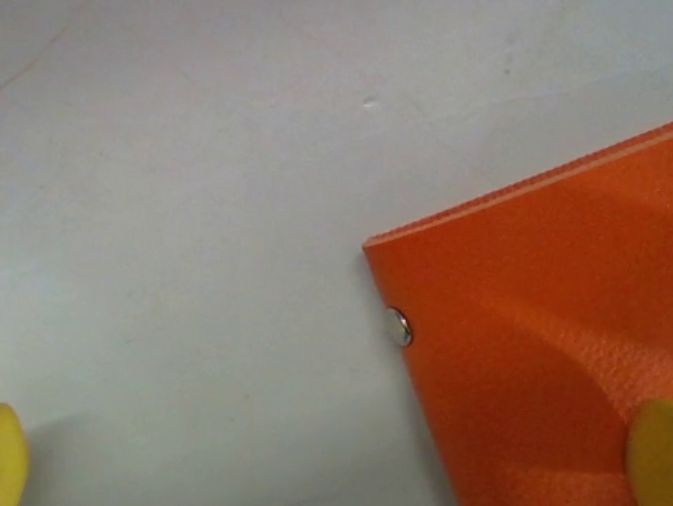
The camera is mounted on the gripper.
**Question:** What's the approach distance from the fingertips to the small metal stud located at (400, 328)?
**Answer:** 9 mm.

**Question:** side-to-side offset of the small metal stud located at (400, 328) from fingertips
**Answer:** Right: 12 mm.

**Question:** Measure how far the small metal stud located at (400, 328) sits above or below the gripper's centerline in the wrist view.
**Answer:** Up: 13 mm.

